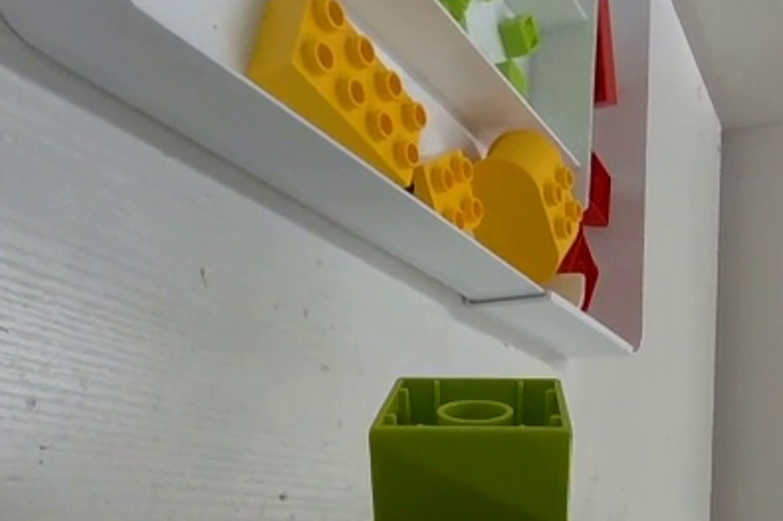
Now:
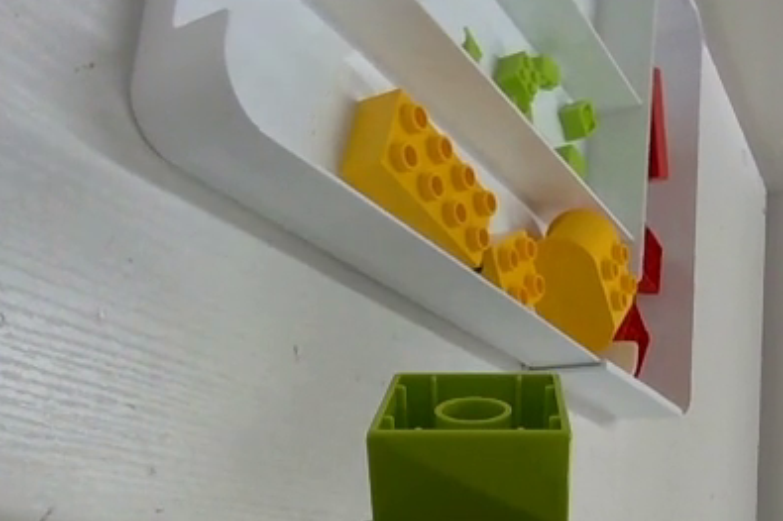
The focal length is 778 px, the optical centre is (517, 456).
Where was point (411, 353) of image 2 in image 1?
[336, 280]
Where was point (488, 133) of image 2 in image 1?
[417, 40]
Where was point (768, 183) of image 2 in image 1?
[723, 119]
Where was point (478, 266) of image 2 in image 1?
[409, 185]
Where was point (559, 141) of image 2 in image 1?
[499, 56]
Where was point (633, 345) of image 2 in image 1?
[580, 277]
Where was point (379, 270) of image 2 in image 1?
[296, 186]
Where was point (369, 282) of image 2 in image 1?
[287, 200]
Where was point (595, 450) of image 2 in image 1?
hidden
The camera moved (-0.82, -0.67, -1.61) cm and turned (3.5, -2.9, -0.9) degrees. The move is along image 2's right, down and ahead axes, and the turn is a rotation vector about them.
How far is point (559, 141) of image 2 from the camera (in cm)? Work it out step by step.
Same point in image 1: (499, 56)
Lens distortion: small
Corrected for the turn = (499, 56) rotated by (-3.5, 2.9, 0.9) degrees = (544, 114)
Parallax in y = 114 - 141 = -27 px
Pixels from centre = 114 - 456 = -342 px
Depth = (focal length * move down - pixels from centre * move ahead) / parallax = (778 * (-0.67) - (-342) * (-1.61)) / (-27) = (-521.26 - 550.62) / (-27) = -1071.88 / (-27) = 39.7 cm
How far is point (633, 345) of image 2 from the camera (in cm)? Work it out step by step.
Same point in image 1: (580, 277)
Lens distortion: small
Corrected for the turn = (580, 277) rotated by (-3.5, 2.9, 0.9) degrees = (621, 327)
Parallax in y = 327 - 345 = -18 px
Pixels from centre = 327 - 456 = -129 px
Depth = (focal length * move down - pixels from centre * move ahead) / parallax = (778 * (-0.67) - (-129) * (-1.61)) / (-18) = (-521.26 - 207.69) / (-18) = -728.95 / (-18) = 40.5 cm
